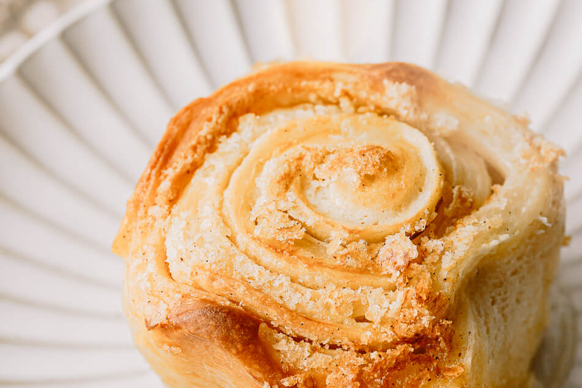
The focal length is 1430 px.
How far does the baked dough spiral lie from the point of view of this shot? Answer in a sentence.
The baked dough spiral has a depth from the camera of 26.2 centimetres.
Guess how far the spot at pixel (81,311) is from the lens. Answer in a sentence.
By my estimate, the spot at pixel (81,311) is 29.7 centimetres from the camera.
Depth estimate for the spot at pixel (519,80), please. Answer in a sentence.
The distance between the lens and the spot at pixel (519,80) is 33.3 centimetres.
